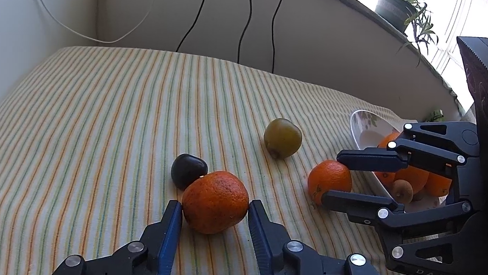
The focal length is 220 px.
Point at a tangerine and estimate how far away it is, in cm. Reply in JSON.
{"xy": [216, 201], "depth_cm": 10.7}
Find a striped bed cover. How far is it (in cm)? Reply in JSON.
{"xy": [66, 169], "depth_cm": 12.5}
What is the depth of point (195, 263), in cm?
10.8
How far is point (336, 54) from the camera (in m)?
0.42
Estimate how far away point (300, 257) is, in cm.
6.8
